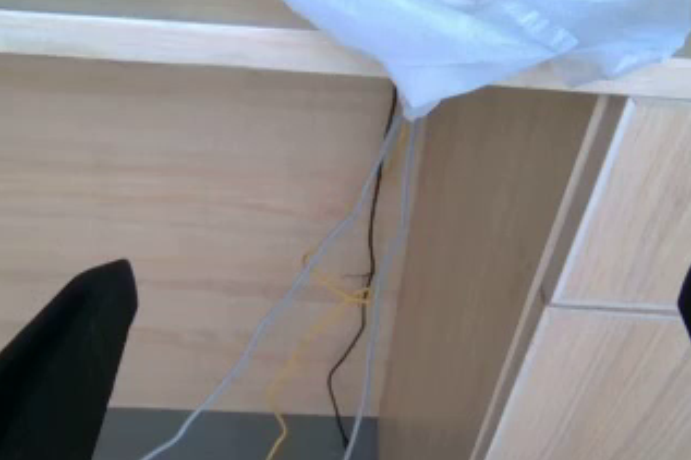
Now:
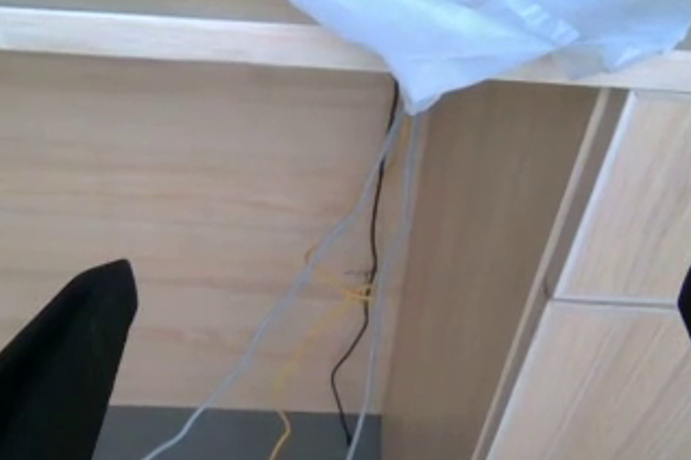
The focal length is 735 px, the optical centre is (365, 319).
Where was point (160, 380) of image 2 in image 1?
[157, 382]
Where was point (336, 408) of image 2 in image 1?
[333, 411]
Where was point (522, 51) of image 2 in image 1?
[520, 57]
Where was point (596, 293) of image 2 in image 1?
[593, 298]
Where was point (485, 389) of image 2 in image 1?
[481, 393]
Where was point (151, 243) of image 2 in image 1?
[148, 244]
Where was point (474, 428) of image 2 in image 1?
[470, 432]
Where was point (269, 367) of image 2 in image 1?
[265, 369]
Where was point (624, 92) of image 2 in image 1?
[622, 99]
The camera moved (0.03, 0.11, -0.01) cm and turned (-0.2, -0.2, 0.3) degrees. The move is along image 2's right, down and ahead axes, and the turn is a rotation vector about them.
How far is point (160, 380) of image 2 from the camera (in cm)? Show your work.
In image 1: (157, 382)
Lens distortion: small
With the camera's turn undone = (157, 382) rotated by (0.2, 0.2, -0.3) degrees = (160, 380)
Parallax in x = 160 − 160 = 0 px, too small to triangulate
Estimated depth ≈ 122.6 cm
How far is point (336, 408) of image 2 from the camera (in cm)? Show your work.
In image 1: (333, 411)
Lens distortion: small
With the camera's turn undone = (333, 411) rotated by (0.2, 0.2, -0.3) degrees = (336, 409)
Parallax in y = 409 − 408 = 1 px, too small to triangulate
Estimated depth ≈ 125.6 cm
